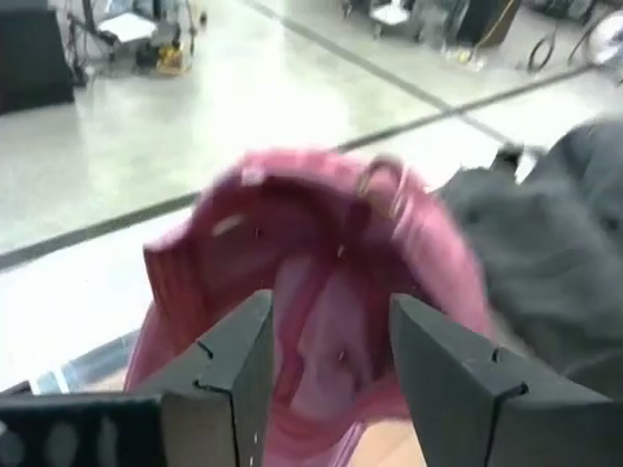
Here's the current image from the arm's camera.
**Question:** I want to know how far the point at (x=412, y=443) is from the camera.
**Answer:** That's 0.339 meters.

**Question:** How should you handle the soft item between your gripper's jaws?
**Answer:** Pinch an edge gently

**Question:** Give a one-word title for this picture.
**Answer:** Fabric

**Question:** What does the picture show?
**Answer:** A blurry view past two dark gripper jaws shows a pink, soft-looking item held open or standing up on a white surface, with dark grey cloth to the right and a pale floor with equipment behind.

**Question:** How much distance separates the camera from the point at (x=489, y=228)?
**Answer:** I'd estimate 0.260 meters.

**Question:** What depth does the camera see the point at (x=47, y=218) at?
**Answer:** Roughly 1.681 meters.

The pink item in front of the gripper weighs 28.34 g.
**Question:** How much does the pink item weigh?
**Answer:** The pink item weighs 28.34 g.

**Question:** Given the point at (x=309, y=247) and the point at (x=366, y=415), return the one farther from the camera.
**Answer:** It would be the point at (x=309, y=247).

